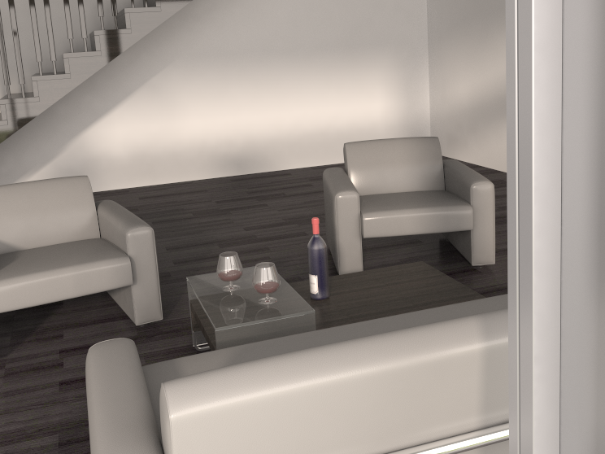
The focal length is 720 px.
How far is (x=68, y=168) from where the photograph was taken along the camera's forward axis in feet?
24.0

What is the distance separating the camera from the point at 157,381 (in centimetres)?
221

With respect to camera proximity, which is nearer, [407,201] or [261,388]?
[261,388]

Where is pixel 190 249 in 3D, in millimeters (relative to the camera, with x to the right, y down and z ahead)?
(-789, 155, 5121)

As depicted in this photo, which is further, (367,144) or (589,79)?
(367,144)

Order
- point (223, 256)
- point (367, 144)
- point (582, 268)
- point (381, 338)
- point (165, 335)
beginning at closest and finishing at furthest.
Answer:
point (582, 268) → point (381, 338) → point (223, 256) → point (165, 335) → point (367, 144)

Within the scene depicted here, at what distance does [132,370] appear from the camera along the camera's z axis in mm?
1995

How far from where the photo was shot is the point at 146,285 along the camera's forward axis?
367cm

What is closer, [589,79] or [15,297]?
[589,79]

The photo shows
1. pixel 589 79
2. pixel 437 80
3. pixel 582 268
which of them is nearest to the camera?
pixel 589 79

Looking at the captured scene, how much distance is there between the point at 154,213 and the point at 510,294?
5306mm

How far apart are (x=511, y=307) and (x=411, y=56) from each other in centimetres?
731

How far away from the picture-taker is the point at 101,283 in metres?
3.49

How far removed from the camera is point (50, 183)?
4.04 metres

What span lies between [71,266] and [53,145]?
415 centimetres

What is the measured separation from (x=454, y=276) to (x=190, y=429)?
9.61 feet

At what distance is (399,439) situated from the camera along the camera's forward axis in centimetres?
174

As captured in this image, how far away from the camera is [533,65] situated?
110 cm

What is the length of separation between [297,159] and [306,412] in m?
6.55

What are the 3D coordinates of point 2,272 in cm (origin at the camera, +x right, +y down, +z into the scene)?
(-141, 21, 342)

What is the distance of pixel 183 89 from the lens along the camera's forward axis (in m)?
7.48

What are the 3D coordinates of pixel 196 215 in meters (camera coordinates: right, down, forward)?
(-0.90, -0.10, 6.14)

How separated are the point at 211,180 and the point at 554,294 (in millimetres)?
6652
